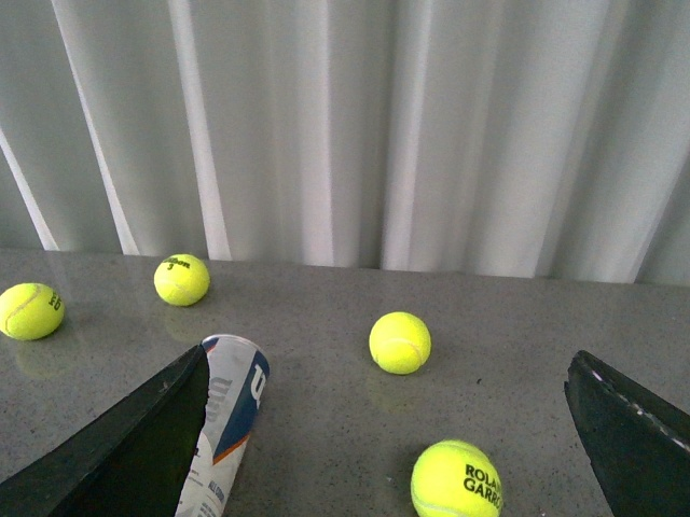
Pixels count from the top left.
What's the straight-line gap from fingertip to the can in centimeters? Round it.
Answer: 29
